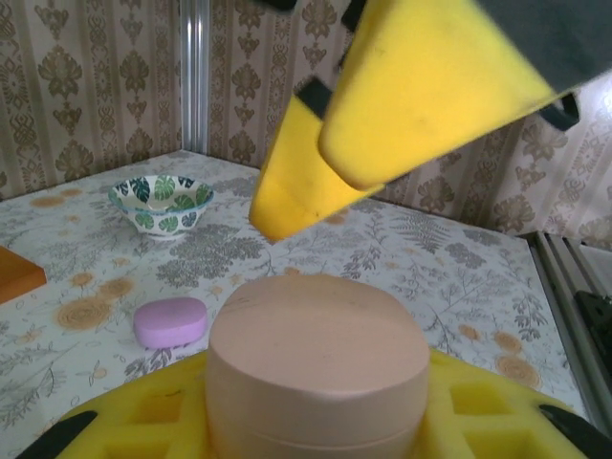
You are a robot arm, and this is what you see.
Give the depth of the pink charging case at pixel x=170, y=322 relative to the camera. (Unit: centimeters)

It's roughly 30.4 cm from the lens.

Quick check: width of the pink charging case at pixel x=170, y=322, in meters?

Looks like 0.041 m.

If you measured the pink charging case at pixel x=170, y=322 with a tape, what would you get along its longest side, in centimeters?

Around 5.8 cm long.

